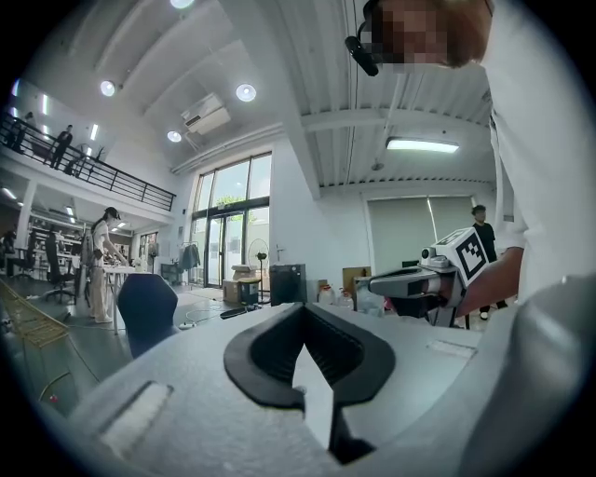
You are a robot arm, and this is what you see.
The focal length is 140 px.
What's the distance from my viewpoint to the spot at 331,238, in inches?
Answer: 123.8 in
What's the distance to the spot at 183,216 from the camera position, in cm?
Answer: 440.4 cm
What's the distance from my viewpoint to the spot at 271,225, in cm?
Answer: 351.5 cm
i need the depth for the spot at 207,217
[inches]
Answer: 171.8 in
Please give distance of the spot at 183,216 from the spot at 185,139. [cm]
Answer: 304.1 cm
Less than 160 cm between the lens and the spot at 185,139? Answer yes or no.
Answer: no
